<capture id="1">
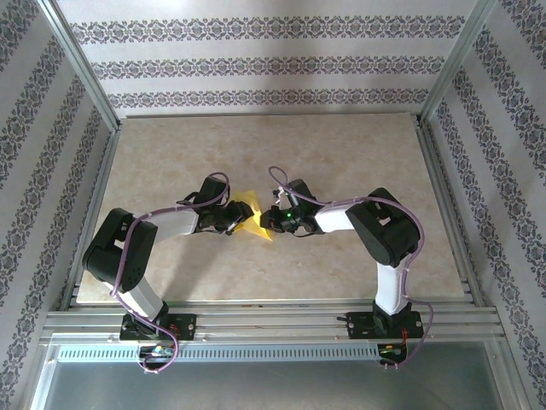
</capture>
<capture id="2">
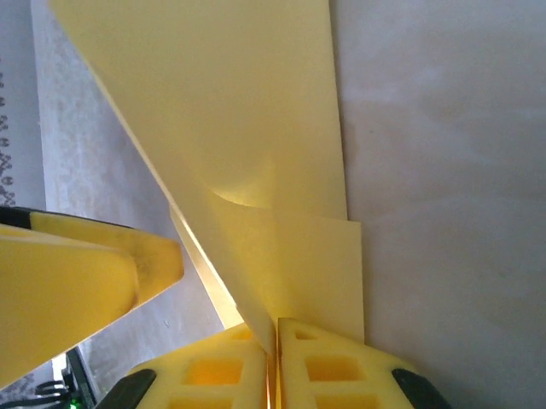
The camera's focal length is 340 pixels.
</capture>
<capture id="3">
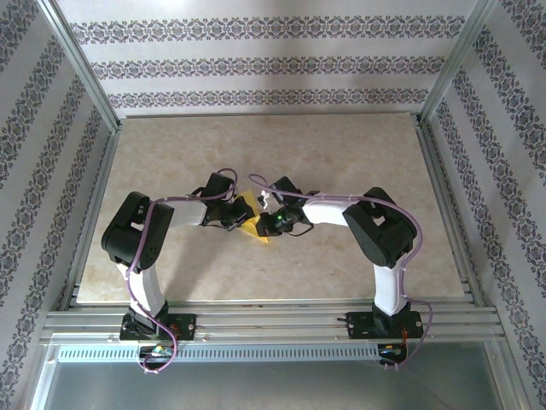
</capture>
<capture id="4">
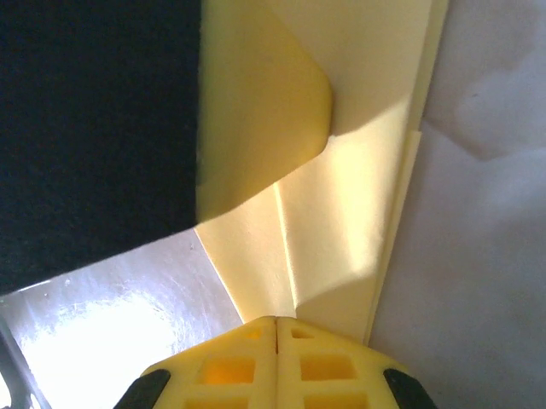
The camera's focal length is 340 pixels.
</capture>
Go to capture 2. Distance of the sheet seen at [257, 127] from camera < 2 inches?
no
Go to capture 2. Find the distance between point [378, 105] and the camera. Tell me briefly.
Looks like 2.8 inches.
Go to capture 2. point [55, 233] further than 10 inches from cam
no
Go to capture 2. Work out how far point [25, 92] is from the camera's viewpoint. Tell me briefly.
19.5 inches, roughly.
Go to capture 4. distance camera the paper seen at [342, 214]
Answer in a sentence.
It's 3.0 inches away.
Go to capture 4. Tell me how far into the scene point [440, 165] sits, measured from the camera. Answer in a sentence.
Its depth is about 2.5 inches.
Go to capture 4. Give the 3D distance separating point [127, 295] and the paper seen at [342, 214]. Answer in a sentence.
That's roughly 4.4 inches.
